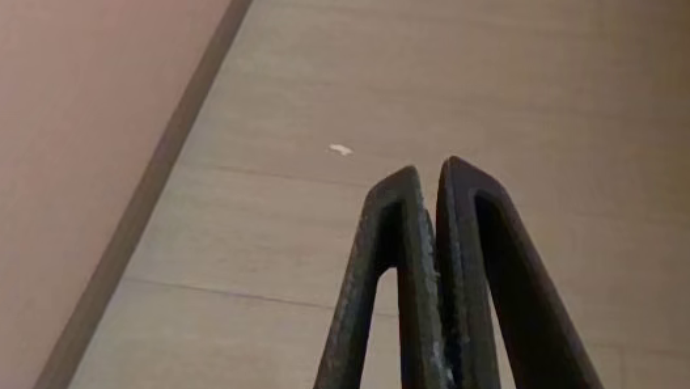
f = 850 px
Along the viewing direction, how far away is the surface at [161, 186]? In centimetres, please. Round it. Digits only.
108
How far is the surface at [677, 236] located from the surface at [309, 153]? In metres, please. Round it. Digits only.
0.47
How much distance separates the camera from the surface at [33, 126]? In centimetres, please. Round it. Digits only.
77
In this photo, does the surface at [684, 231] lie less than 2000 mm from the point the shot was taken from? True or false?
true
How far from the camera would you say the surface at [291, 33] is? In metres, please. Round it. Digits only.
1.32
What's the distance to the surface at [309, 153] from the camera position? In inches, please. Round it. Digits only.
44
